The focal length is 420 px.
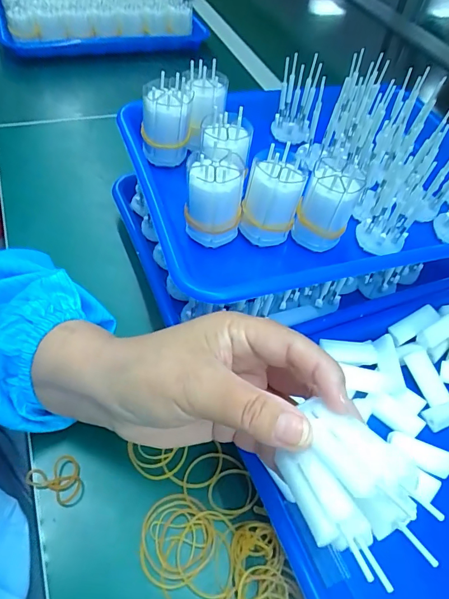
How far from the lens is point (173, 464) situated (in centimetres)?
29.3

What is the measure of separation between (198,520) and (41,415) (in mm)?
125

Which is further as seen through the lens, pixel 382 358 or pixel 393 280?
pixel 393 280

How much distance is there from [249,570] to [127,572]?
7.5 cm

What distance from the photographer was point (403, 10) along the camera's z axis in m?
1.482

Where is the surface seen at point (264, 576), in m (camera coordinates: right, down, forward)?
(0.025, 0.170, 0.255)

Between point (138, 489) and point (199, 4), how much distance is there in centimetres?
110.0

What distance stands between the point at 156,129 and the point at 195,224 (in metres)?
0.114

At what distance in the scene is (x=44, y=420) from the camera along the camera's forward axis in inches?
11.05

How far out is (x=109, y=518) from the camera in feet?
0.888

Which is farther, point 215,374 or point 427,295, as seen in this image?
point 427,295

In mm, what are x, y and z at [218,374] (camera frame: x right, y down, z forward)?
(-3, 37, 204)

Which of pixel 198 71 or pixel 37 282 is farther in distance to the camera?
pixel 198 71

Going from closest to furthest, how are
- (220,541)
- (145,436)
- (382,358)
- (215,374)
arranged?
(215,374) < (145,436) < (220,541) < (382,358)

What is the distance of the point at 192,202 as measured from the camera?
11.32 inches

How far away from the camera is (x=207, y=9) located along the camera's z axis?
954 mm

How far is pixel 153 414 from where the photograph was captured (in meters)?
0.209

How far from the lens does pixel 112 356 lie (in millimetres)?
231

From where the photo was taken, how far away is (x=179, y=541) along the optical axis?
0.870ft

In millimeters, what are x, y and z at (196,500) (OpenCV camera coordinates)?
(-19, 136, 281)

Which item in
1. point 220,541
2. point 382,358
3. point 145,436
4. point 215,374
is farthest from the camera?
point 382,358

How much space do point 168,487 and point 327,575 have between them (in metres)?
0.114

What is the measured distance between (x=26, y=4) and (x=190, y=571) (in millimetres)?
783
